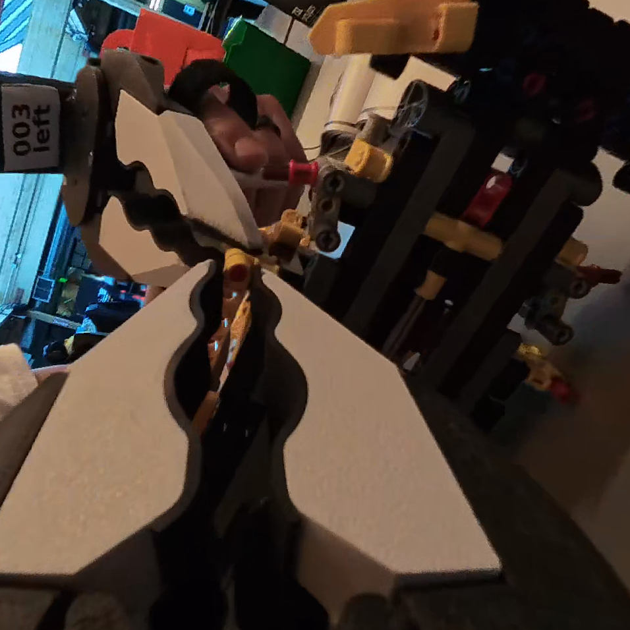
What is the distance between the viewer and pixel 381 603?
2.39 inches

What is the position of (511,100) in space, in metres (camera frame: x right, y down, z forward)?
(0.048, -0.054, 0.145)

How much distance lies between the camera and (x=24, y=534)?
62 millimetres

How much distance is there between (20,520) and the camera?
6.4cm

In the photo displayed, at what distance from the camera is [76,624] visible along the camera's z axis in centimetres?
5.4

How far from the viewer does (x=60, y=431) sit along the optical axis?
0.08 m

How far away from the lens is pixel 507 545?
0.07m

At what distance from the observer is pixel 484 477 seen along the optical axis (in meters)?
0.08

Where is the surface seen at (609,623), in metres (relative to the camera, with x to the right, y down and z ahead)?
(0.031, 0.034, 0.063)

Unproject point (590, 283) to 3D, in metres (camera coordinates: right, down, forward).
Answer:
(0.082, -0.009, 0.178)

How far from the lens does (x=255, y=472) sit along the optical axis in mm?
158

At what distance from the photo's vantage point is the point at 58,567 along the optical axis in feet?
0.20
